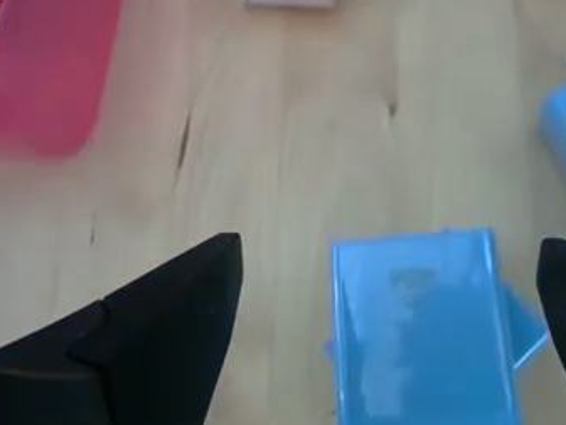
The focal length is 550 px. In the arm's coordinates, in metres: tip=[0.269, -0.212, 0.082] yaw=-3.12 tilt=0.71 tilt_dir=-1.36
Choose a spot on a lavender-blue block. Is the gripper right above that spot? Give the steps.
Lavender-blue block: at (425, 344)
Spot straight below the gripper: (397, 281)
Offset right in the image: about 0.006 m
Offset up in the image: about -0.015 m
Image right, in the arm's axes = (cos(yaw), sin(yaw)) = (cos(-3.12), sin(-3.12)) = (-1.000, -0.022)
Image up, in the arm's axes = (-sin(yaw), cos(yaw)) = (0.022, -1.000)
Move = offset right * image right + offset up * image up = 0.006 * (-1.000, -0.022) + (-0.015) * (0.022, -1.000) = (-0.006, 0.015) m
Target = tip + move = (0.269, -0.212) + (-0.006, 0.015) = (0.263, -0.197) m
Length of the move = sqrt((-0.006)^2 + 0.015^2) = 0.016 m
Lined up (within 0.02 m)? 0.016 < 0.02, so yes
